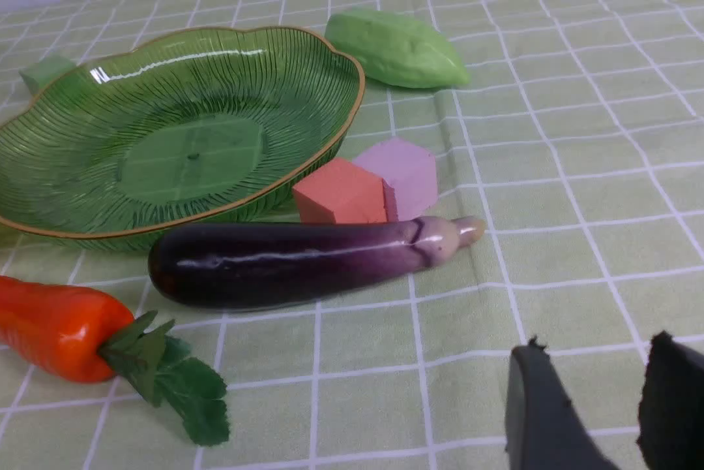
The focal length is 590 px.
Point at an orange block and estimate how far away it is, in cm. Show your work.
Pixel: (339, 194)
Opposite edges: (293, 191), (383, 189)
Size in the image = sqrt((383 - 293)^2 + (191 - 189)^2) = 90 px
Real size ≈ 4.8 cm
Distance from the camera = focal length * real size / size in the image = 590 * 4.8 / 90 = 31.5 cm
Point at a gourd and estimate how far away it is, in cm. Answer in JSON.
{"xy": [405, 54], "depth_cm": 41.9}
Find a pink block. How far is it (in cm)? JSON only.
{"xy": [394, 158], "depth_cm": 32.6}
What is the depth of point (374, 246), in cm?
28.3
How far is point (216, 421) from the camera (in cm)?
25.4
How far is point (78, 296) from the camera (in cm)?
27.3
